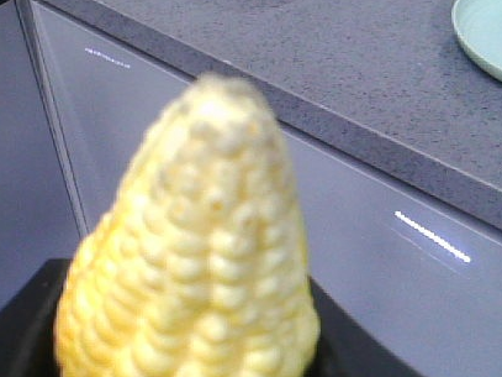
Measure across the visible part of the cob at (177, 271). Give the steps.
Actual span ≈ 3.7 cm
Edges: (69, 271), (306, 271)
Apparent span = 306 - 69 = 237 px
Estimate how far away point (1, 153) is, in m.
0.965
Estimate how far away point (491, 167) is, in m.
0.506
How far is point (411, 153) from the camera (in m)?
0.531
